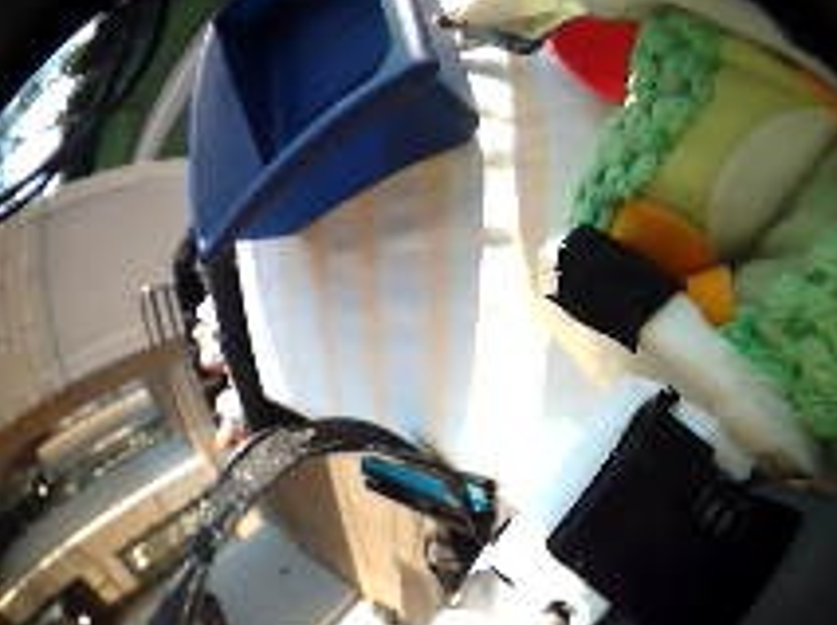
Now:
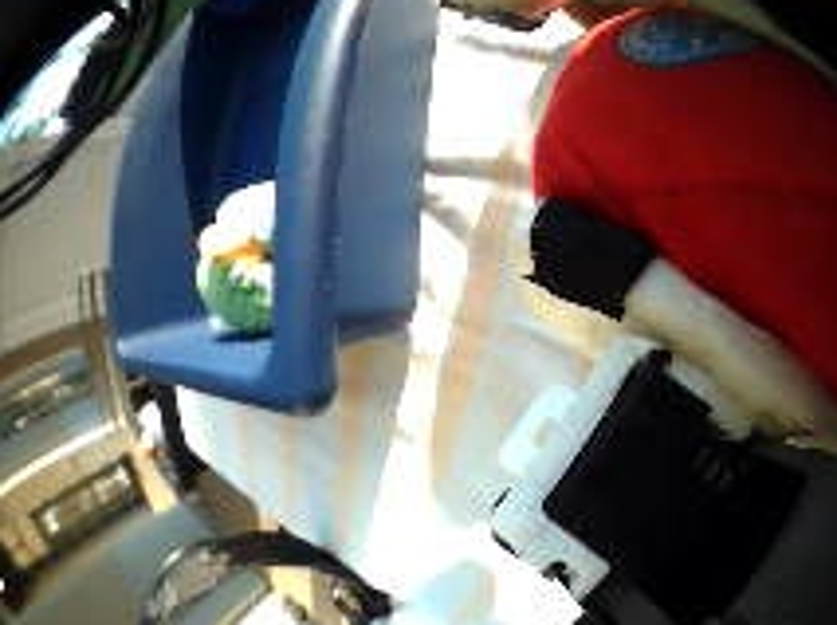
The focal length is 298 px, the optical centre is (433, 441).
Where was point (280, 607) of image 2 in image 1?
[372, 612]
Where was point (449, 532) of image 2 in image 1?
[564, 332]
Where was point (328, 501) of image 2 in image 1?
[420, 364]
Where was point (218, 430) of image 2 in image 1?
[298, 352]
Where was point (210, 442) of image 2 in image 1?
[290, 373]
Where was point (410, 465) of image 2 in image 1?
[507, 264]
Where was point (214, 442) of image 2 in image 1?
[294, 370]
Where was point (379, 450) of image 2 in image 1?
[471, 264]
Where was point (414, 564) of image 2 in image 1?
[528, 404]
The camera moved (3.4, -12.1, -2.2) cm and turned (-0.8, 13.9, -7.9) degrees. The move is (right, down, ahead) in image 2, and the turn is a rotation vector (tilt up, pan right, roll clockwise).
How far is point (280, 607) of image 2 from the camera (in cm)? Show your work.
Same point in image 1: (372, 612)
Lens distortion: too large to triangulate
Depth ≈ 277.5 cm
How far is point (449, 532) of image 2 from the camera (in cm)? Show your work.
Same point in image 1: (564, 332)
Lens distortion: too large to triangulate
Depth ≈ 19.9 cm
